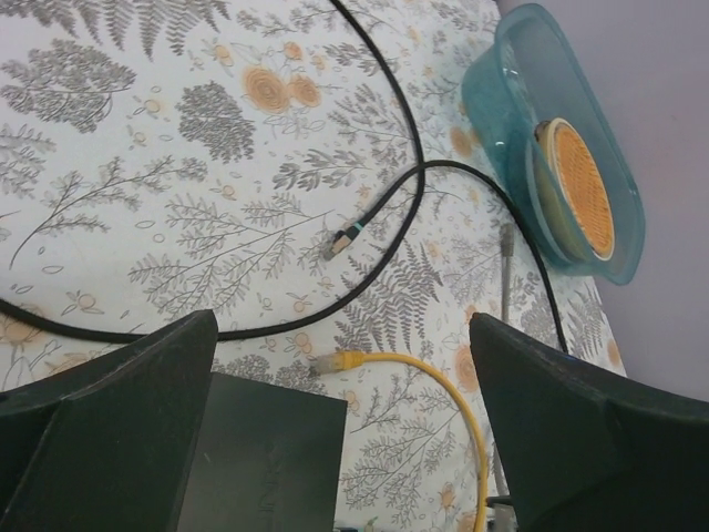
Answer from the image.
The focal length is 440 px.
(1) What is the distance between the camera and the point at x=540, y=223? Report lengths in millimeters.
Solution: 541mm.
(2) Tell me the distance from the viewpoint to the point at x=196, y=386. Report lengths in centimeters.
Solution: 13.2cm.
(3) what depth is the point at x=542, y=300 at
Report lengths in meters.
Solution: 0.553m.
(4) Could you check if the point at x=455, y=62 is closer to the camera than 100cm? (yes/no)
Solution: Yes.
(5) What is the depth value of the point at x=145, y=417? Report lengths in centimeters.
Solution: 10.0cm.
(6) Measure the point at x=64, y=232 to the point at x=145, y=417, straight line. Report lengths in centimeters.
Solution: 18.2cm.
